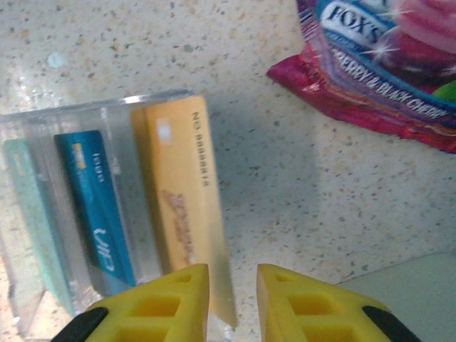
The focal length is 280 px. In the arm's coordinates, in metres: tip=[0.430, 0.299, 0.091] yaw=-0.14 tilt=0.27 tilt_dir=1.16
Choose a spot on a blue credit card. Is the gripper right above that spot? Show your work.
Blue credit card: pixel (81, 149)
Going straight down, the gripper lands at: (230, 257)
Offset right in the picture ~ -0.060 m
Offset up in the picture ~ 0.040 m
Picture right, in the arm's axes = (cos(yaw), sin(yaw)) = (cos(-0.14), sin(-0.14)) = (0.990, -0.140)
Picture up, in the arm's axes = (-sin(yaw), cos(yaw)) = (0.140, 0.990)
Move = offset right * picture right + offset up * picture up = -0.060 * (0.990, -0.140) + 0.040 * (0.140, 0.990) = (-0.054, 0.048) m
Goal = tip + move = (0.430, 0.299) + (-0.054, 0.048) = (0.376, 0.347) m
Length of the move = sqrt((-0.054)**2 + 0.048**2) = 0.072 m
Lined up (within 0.02 m)? 0.072 >= 0.02, so no
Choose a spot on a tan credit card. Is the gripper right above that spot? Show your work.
Tan credit card: pixel (172, 130)
Going straight down, the gripper lands at: (230, 257)
Offset right in the picture ~ -0.021 m
Offset up in the picture ~ 0.048 m
Picture right, in the arm's axes = (cos(yaw), sin(yaw)) = (cos(-0.14), sin(-0.14)) = (0.990, -0.140)
Picture up, in the arm's axes = (-sin(yaw), cos(yaw)) = (0.140, 0.990)
Move = offset right * picture right + offset up * picture up = -0.021 * (0.990, -0.140) + 0.048 * (0.140, 0.990) = (-0.014, 0.050) m
Goal = tip + move = (0.430, 0.299) + (-0.014, 0.050) = (0.416, 0.349) m
Length of the move = sqrt((-0.014)**2 + 0.050**2) = 0.052 m
Lined up (within 0.02 m)? 0.052 >= 0.02, so no
